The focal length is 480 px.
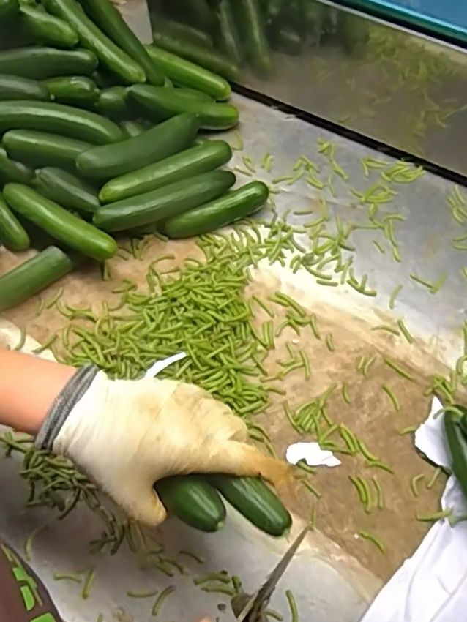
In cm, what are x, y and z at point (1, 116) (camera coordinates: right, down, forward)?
(-23.3, -19.6, 48.1)

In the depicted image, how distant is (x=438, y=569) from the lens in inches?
15.56

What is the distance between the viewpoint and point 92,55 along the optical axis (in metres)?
0.508

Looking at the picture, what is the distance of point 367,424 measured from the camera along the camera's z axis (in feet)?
1.479

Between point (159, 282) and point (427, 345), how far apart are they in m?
0.284

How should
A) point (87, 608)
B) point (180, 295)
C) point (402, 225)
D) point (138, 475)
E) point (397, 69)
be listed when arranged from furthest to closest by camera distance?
point (397, 69) → point (402, 225) → point (180, 295) → point (87, 608) → point (138, 475)

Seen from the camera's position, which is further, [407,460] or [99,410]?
[407,460]

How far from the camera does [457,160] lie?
1.860 feet

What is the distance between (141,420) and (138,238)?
271 millimetres

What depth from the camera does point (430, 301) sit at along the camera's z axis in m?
0.503

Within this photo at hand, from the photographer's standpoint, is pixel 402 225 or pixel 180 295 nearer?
pixel 180 295

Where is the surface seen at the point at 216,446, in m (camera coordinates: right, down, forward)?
(-0.011, 0.087, 0.308)

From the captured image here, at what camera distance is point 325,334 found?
486 mm

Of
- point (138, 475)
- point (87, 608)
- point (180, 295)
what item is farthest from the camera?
point (180, 295)

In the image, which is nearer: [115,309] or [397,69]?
[115,309]

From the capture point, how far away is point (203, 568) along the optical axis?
0.402 m

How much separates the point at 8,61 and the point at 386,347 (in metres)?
0.491

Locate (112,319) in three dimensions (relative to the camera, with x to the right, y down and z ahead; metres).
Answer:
(-0.123, 0.009, 0.486)

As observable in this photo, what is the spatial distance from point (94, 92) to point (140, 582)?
481 millimetres

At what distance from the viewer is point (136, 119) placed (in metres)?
0.556

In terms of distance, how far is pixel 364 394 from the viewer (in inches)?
18.20

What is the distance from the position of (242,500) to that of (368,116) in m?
0.496

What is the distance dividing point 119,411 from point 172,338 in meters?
0.164
